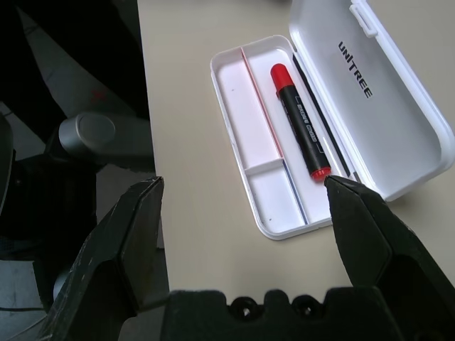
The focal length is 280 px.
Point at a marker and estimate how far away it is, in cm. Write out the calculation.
Position in the image: (315, 158)
Opposite edges: (291, 125), (309, 118)
Span in the image = √((309 − 291)² + (125 − 118)²) = 19 px
Real span ≈ 1.7 cm
Depth = focal length × real span / span in the image = 280 × 1.7 / 19 = 25.1 cm
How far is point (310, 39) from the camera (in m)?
0.265
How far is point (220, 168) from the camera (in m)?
0.263
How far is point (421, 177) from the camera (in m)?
0.165
